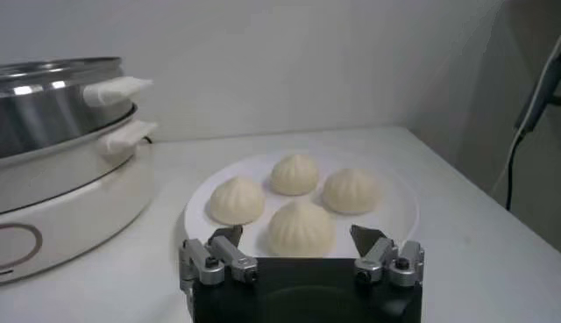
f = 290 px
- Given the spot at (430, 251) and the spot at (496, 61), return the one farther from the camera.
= spot at (496, 61)
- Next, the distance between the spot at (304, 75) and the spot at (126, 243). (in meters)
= 0.494
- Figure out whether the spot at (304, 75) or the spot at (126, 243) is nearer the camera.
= spot at (126, 243)
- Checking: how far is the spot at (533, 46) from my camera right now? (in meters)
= 0.648
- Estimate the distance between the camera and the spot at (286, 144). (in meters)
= 0.665
